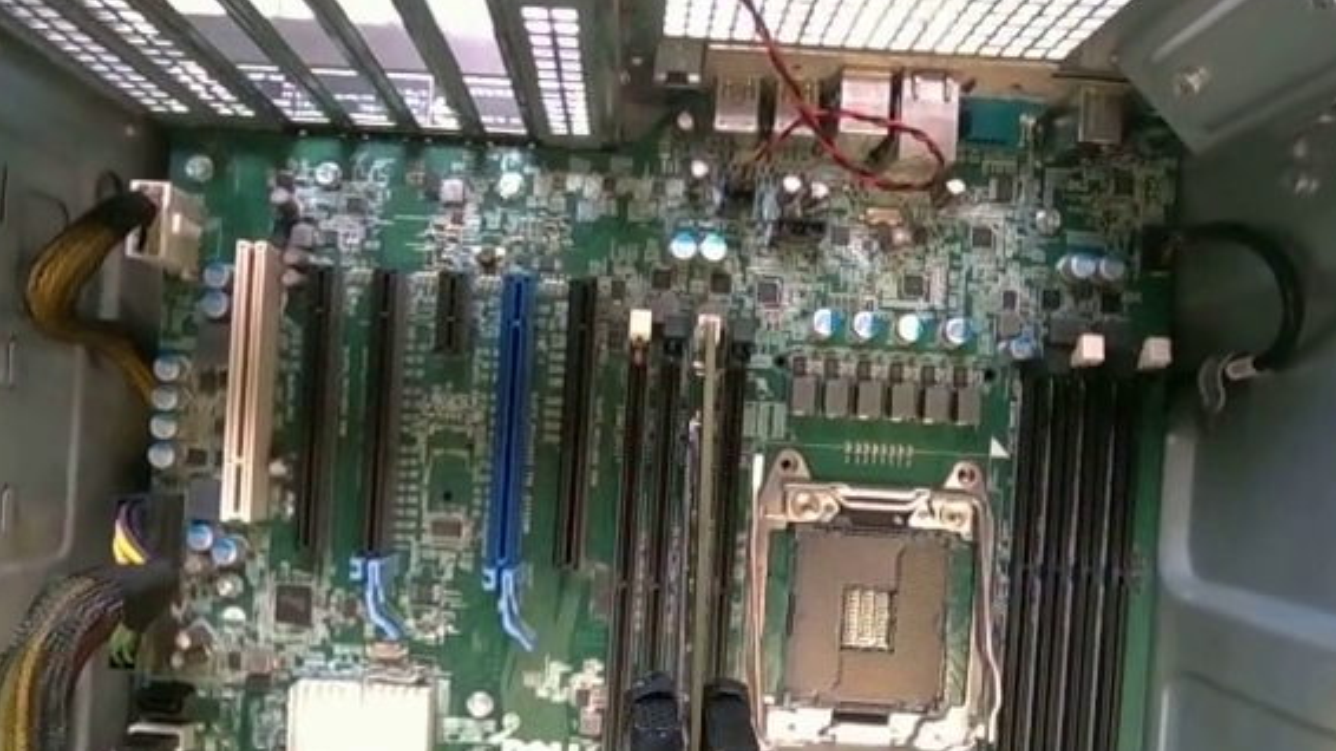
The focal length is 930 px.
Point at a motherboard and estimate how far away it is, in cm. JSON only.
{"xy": [527, 430], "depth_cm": 29.5}
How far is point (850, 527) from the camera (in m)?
0.292
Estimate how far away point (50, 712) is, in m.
0.216
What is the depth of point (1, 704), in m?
0.212
